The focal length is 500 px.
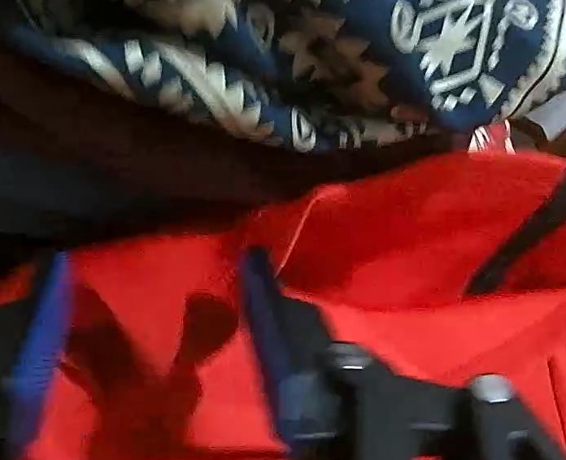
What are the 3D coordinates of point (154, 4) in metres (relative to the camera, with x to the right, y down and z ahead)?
(-0.023, -0.042, 0.083)

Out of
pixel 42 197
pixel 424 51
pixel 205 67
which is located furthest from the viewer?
pixel 42 197

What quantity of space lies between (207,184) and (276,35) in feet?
0.16

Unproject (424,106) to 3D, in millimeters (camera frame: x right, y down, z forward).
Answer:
(37, -30, 122)

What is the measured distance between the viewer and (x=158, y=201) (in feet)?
0.53

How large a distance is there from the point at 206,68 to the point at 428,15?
6.6 cm

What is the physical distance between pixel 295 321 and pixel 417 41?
2.97 inches

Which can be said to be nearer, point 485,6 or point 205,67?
point 205,67

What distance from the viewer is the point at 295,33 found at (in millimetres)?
107

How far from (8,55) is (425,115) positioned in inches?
4.03

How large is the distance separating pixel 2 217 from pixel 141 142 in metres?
0.08

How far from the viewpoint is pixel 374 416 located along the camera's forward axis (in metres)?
0.07

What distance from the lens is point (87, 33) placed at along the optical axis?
8.6cm

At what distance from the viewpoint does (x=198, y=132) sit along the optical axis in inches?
4.91

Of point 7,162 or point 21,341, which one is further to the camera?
point 7,162

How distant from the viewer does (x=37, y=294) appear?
0.09 metres

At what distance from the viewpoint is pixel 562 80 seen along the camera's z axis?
13.6 cm

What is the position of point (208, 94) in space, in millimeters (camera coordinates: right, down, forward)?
(-15, -28, 102)

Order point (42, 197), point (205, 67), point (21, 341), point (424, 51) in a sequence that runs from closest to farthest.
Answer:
point (21, 341) < point (205, 67) < point (424, 51) < point (42, 197)

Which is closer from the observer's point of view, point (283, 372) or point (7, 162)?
point (283, 372)

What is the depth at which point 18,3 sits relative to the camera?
0.243 ft

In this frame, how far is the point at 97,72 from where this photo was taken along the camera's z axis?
87 millimetres

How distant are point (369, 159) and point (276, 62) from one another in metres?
0.06
